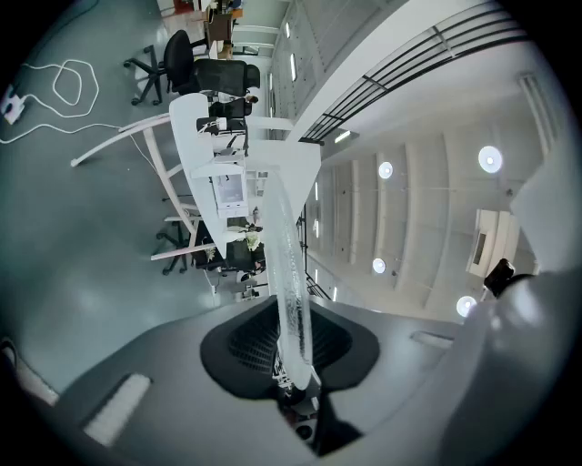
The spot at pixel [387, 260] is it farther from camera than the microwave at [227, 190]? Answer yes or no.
Yes

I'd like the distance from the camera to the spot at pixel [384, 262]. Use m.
3.99

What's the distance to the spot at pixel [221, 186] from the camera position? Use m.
0.95

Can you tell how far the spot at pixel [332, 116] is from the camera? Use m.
2.89

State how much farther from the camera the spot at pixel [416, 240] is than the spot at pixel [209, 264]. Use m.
1.66

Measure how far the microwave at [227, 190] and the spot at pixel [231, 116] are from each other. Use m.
2.42

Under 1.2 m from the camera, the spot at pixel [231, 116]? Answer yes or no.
No

